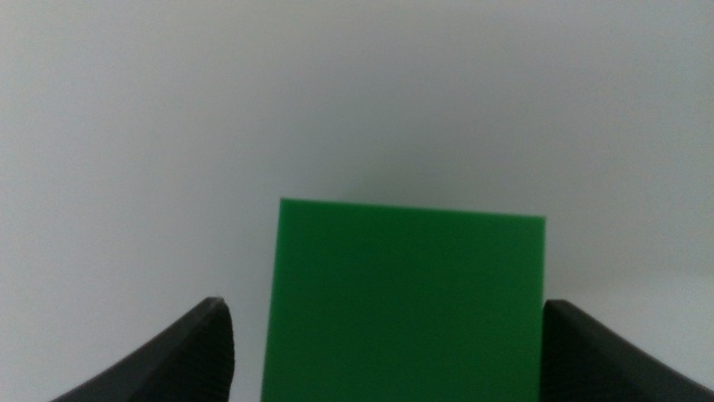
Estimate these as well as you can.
What is the fingertip distance to the green cube seen at <408, 302> in centimetres? Roughly is fine. Digits only.
2
